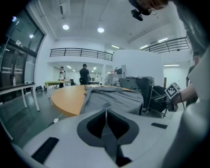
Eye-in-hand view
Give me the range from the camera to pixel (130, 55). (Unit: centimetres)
258.9 cm
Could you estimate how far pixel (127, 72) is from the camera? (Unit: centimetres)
289.5 cm
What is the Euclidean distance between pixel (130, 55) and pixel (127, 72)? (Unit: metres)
1.047 m
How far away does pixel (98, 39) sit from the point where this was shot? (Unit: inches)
157.1 in
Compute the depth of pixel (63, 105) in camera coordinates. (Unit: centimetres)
19.3 cm
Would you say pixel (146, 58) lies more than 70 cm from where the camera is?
Yes
